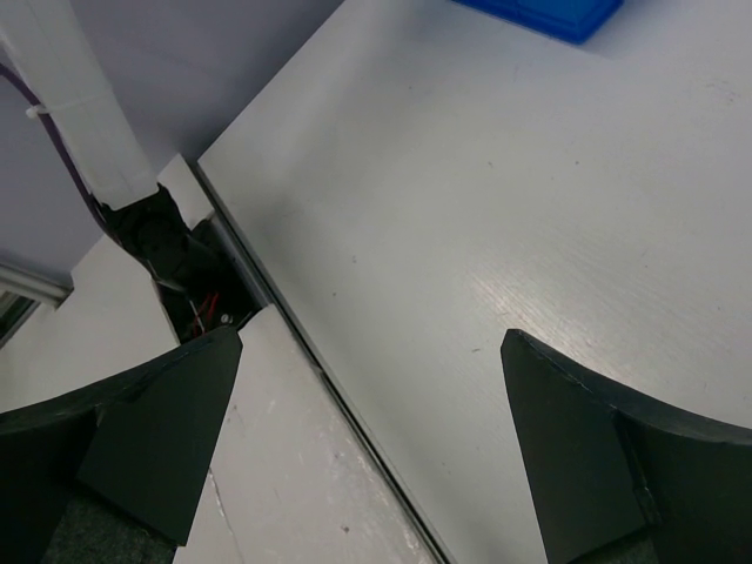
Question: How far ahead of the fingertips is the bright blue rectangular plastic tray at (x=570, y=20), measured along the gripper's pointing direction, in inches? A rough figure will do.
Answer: 15 in forward.

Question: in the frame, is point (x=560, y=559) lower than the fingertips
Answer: Yes.

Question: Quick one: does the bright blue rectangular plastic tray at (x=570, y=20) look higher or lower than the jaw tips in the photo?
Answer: In the photo, the bright blue rectangular plastic tray at (x=570, y=20) appears higher than the jaw tips.

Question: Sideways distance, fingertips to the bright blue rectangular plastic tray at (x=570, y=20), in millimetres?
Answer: Should be 172 mm to the right.

